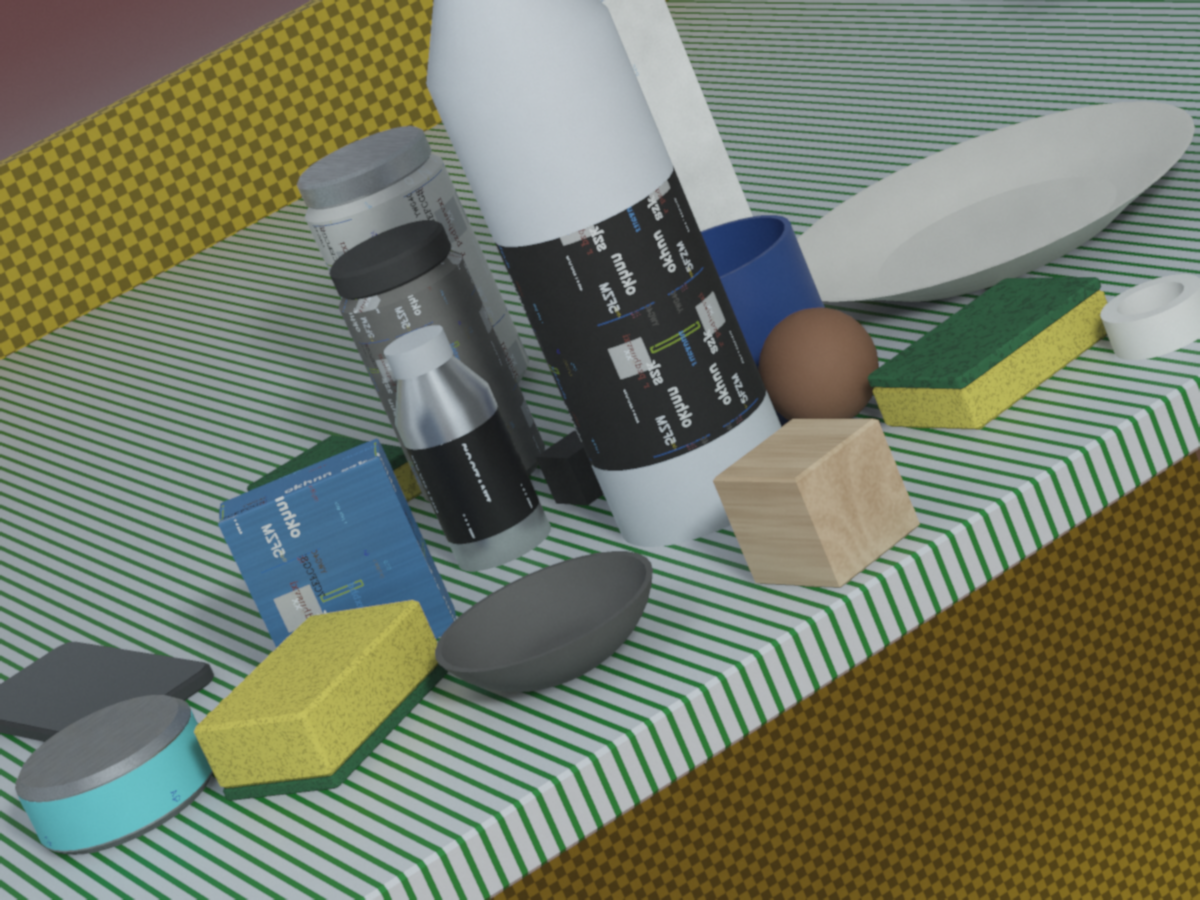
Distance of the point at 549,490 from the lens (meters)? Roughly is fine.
1.8 m.
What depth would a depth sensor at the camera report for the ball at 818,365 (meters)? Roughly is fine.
1.7 m.
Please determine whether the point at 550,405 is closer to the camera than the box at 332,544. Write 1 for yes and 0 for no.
0
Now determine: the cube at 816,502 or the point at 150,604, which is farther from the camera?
The point at 150,604.
